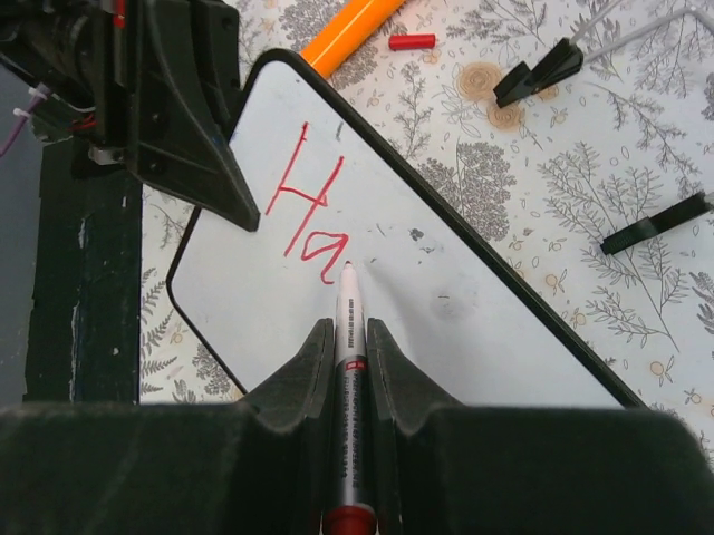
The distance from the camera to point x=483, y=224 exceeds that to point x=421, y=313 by 14.0 cm.
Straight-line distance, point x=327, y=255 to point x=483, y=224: 16.8 cm.
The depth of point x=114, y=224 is 43.2 cm.
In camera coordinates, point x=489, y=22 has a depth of 39.5 cm.
